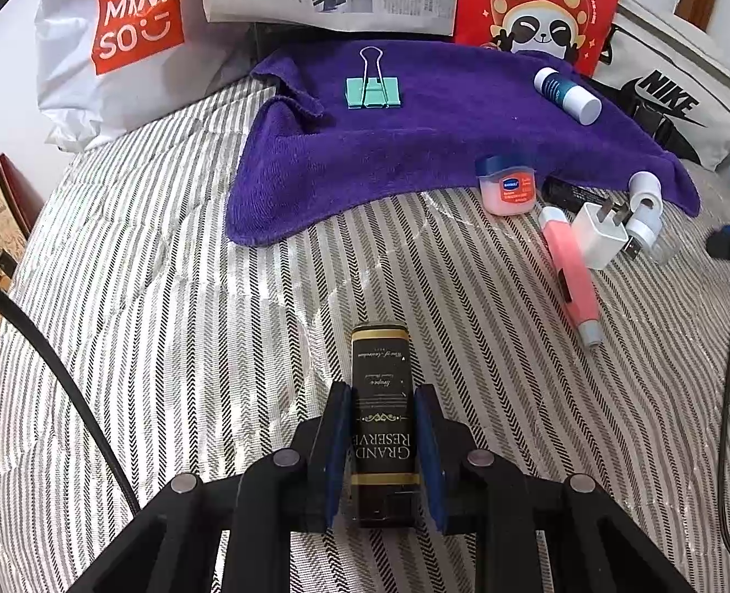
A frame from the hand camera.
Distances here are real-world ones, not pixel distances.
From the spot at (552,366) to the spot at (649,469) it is 7.7 centimetres.
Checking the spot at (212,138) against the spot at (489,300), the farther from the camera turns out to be the spot at (212,138).
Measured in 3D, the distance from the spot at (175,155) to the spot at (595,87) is 49.9 centimetres.
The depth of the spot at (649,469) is 9.9 centimetres.
